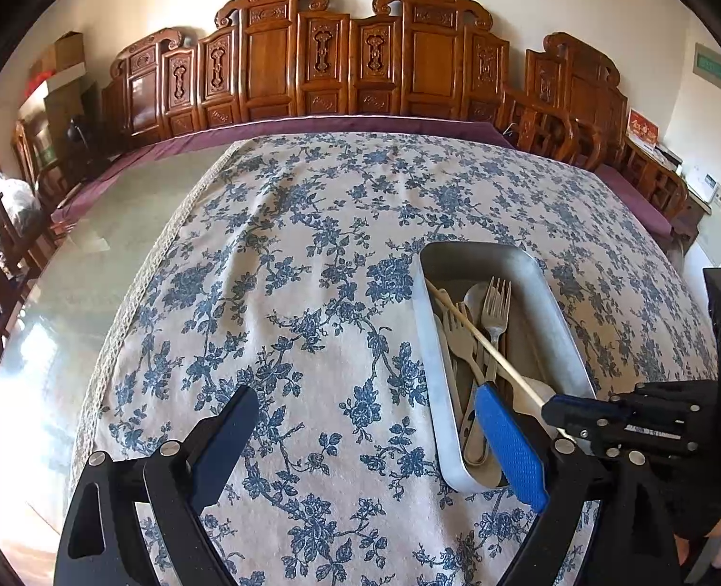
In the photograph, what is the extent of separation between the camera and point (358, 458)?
0.189 metres

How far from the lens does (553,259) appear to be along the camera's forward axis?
1.109 feet

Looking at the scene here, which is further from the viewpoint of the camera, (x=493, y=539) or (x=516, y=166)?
(x=516, y=166)

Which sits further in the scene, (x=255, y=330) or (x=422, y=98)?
(x=422, y=98)

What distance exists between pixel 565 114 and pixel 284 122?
104.3 cm

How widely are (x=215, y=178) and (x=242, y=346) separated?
371mm

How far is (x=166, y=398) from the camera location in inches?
8.29

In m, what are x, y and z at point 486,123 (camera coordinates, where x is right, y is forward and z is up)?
(0.561, 1.076, 0.777)

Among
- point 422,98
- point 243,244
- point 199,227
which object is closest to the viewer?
point 243,244

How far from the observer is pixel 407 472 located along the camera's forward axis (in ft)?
0.591

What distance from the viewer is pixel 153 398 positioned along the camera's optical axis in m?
0.208

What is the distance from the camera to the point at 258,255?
328 mm

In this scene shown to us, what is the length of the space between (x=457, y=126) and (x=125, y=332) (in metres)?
1.237

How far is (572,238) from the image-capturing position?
375mm

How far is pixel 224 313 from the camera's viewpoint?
270 millimetres

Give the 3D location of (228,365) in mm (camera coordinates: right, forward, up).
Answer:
(-117, 236, -63)

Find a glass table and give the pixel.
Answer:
[106, 250]

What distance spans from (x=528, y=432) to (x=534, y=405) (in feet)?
0.453
